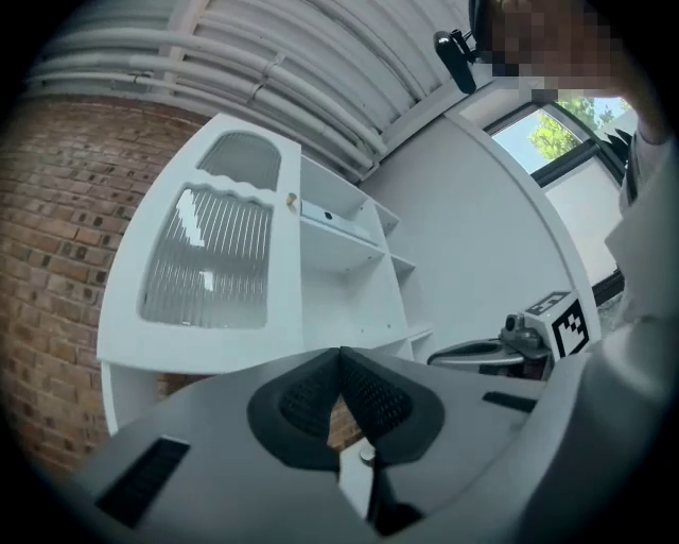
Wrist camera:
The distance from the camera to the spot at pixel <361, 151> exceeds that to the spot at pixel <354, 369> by 1099 mm.
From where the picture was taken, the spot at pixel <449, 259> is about 830 mm away.
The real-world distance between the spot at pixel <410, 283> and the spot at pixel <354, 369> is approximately 848 mm.
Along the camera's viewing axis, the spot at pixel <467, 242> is 768 mm out.
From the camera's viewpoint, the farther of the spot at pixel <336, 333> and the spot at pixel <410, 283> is the spot at pixel <410, 283>.
